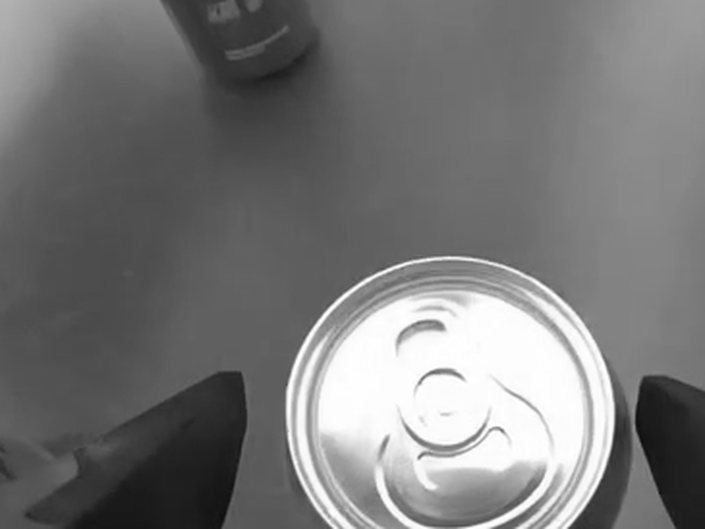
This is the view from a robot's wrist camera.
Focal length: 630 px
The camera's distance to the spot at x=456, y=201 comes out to 261mm.
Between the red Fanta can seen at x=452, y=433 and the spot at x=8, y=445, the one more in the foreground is the red Fanta can seen at x=452, y=433.
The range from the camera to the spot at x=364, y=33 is 317mm.
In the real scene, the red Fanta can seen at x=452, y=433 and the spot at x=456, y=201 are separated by 173mm, point to point.
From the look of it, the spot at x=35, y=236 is 297mm from the camera.
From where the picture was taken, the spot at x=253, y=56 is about 297mm away.
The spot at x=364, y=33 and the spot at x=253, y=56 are 58mm apart.
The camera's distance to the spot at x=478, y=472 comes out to 95mm.
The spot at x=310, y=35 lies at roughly 315mm from the camera.
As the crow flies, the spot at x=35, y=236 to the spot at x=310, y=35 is 161mm.
